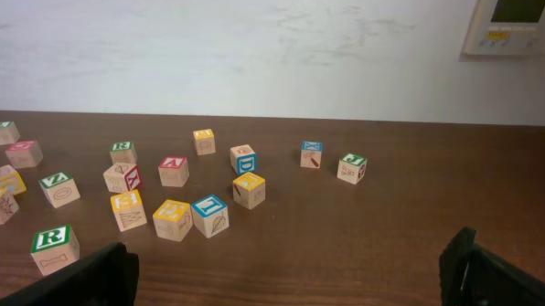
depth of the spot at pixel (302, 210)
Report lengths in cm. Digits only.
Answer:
37.9
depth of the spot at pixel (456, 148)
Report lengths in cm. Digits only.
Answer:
53.2
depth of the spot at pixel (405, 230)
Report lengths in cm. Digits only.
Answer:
34.9
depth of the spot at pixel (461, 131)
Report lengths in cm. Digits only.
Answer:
59.4
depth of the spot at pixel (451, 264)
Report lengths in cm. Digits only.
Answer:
9.0
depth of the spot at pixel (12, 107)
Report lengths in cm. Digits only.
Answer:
64.5
